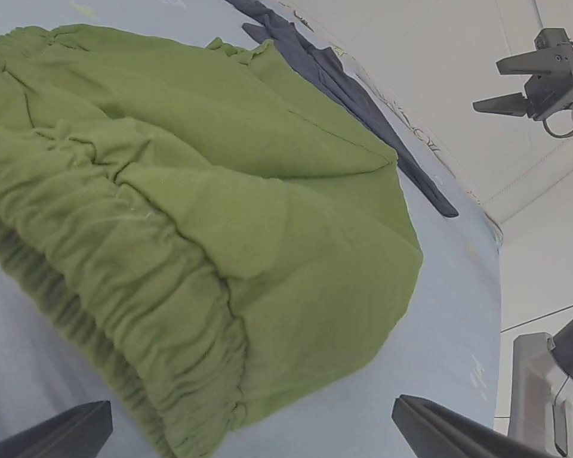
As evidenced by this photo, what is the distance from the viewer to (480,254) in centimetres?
55.1

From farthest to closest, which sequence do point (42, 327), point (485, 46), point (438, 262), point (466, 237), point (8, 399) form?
1. point (485, 46)
2. point (466, 237)
3. point (438, 262)
4. point (42, 327)
5. point (8, 399)

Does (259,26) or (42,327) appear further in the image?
(259,26)

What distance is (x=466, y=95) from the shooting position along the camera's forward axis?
81.4cm

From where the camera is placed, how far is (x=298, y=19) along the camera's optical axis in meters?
0.986

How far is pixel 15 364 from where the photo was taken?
0.073 m

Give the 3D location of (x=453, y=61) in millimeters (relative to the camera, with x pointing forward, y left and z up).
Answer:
(811, -497, 495)

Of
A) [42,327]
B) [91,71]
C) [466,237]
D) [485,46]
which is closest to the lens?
[42,327]

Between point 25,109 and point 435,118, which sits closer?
point 25,109

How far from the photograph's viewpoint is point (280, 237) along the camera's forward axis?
0.091 meters

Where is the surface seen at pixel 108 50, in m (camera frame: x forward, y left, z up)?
(0.179, 0.120, 0.127)

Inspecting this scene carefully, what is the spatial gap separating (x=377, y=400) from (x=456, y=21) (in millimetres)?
1039

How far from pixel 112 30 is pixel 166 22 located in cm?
17.4

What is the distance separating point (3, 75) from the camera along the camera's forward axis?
95 mm

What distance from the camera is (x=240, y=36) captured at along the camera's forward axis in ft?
1.512

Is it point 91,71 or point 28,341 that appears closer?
point 28,341

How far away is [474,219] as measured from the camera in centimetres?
69.2

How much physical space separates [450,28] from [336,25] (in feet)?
1.244

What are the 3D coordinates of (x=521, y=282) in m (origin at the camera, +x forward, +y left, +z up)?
(0.639, -0.563, -0.116)

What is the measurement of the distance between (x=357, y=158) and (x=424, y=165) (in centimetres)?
43.0

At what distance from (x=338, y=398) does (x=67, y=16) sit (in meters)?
0.378

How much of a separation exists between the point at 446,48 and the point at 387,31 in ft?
0.641

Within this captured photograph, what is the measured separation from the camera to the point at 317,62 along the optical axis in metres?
0.644
